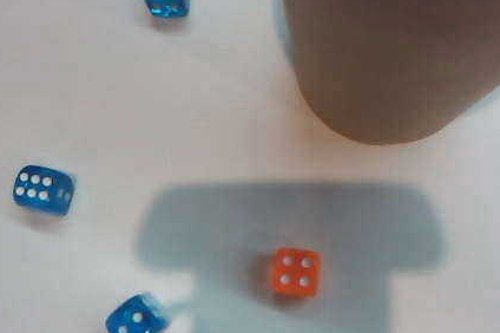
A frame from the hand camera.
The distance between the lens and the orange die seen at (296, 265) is 5.4 in.
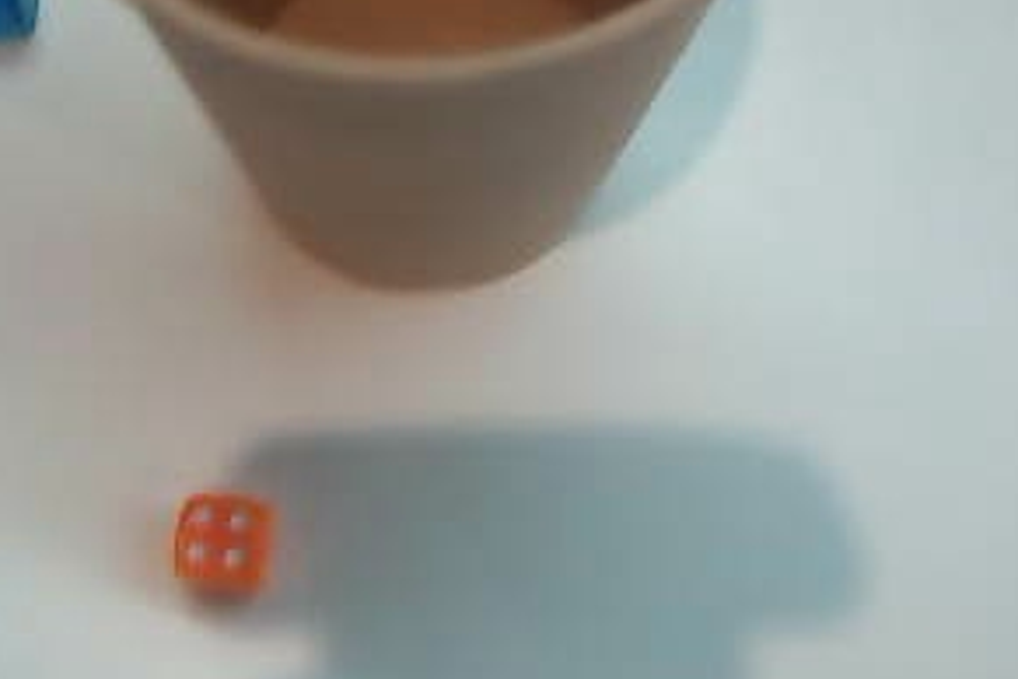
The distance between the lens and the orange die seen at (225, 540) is 8.1 in.
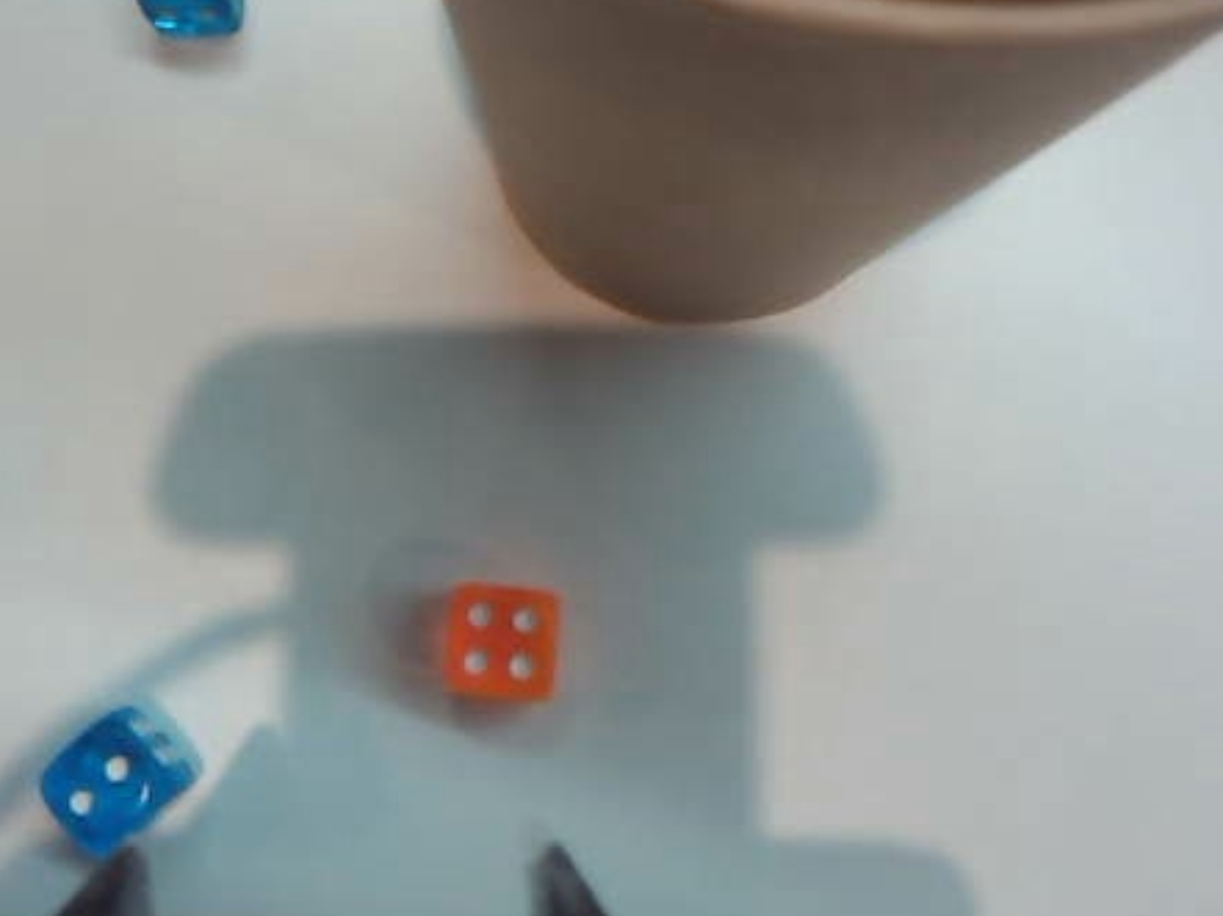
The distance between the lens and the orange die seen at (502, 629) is 5.3 in.
